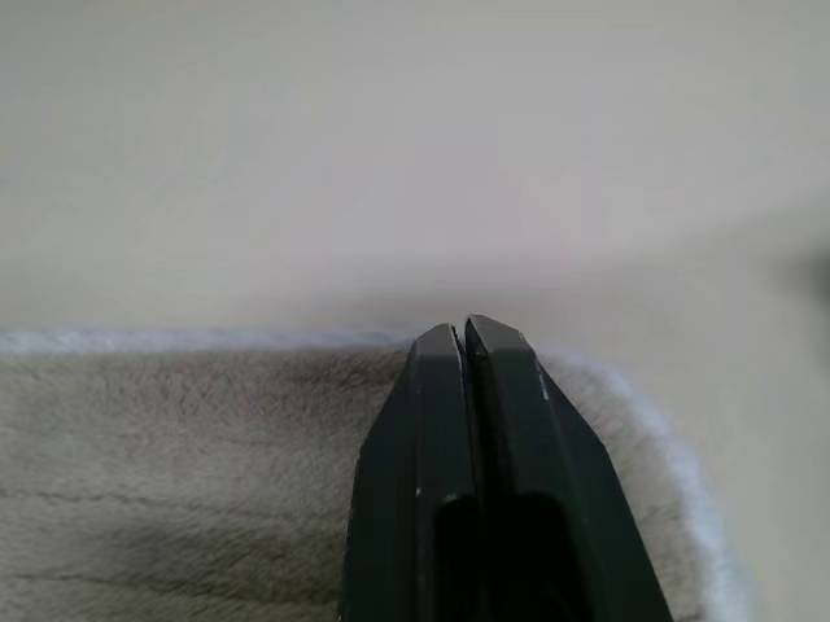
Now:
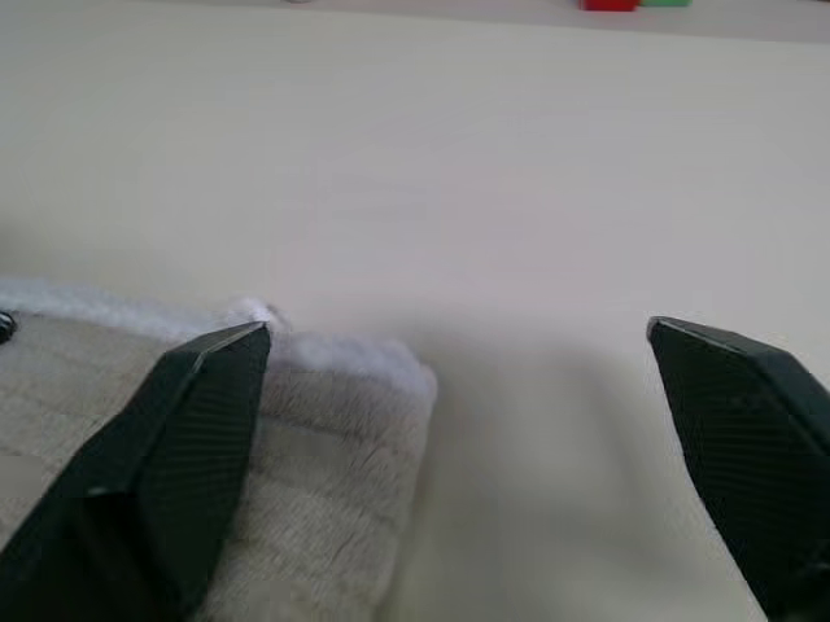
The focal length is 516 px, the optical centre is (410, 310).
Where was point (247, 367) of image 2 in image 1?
on the gripper
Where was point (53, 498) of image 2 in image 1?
on the gripper
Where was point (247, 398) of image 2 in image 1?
on the gripper
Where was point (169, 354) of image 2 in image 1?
on the gripper
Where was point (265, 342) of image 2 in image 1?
on the gripper
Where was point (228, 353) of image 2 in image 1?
on the gripper
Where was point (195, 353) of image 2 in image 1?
on the gripper
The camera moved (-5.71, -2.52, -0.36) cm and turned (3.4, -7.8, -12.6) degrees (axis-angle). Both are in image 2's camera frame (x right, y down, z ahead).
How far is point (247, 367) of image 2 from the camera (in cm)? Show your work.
In image 1: it moves with the camera, so can't triangulate
Depth ≈ 8.4 cm
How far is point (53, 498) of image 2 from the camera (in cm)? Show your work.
In image 1: it moves with the camera, so can't triangulate
Depth ≈ 5.6 cm
